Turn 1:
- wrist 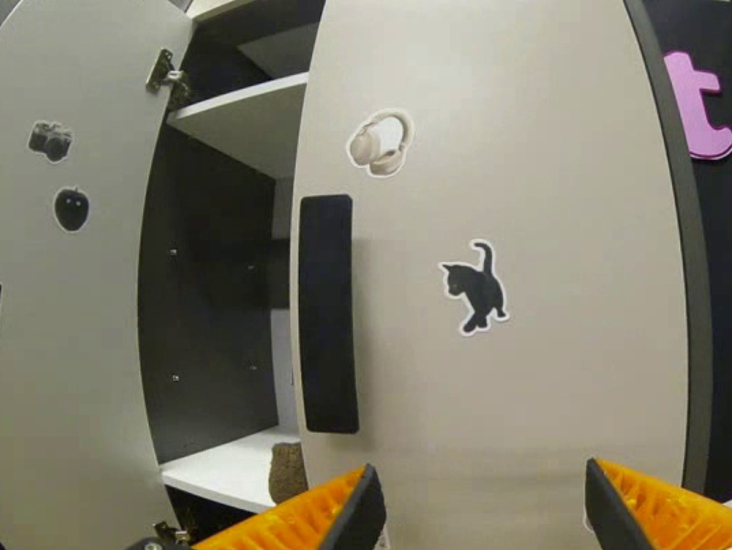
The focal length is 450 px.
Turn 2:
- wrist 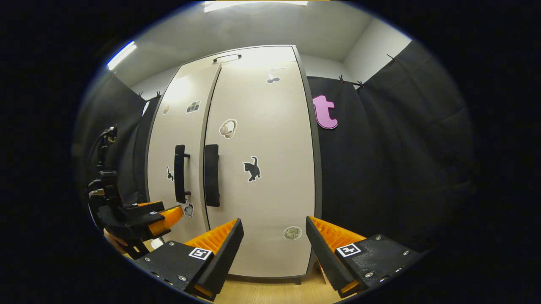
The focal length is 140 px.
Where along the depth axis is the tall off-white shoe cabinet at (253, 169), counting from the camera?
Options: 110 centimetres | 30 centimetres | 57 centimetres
30 centimetres
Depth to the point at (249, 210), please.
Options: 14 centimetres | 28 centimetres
28 centimetres
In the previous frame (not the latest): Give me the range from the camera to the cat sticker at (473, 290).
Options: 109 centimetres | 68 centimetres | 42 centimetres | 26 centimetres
26 centimetres
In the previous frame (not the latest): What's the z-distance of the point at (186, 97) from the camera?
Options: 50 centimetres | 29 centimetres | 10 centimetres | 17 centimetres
50 centimetres
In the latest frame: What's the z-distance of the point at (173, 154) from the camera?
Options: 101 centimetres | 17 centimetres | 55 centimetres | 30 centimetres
30 centimetres
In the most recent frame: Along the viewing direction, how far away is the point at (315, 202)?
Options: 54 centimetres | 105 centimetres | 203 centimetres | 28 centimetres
28 centimetres
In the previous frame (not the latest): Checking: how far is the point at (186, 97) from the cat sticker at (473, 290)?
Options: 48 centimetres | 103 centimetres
48 centimetres
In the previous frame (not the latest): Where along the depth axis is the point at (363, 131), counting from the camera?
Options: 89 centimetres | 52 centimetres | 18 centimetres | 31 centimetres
31 centimetres
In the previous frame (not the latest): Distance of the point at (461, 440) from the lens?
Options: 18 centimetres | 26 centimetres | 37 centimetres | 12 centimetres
26 centimetres
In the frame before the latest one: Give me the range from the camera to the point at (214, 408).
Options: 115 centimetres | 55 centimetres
55 centimetres
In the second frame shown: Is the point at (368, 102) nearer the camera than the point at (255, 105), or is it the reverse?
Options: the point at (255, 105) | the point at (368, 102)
the point at (255, 105)
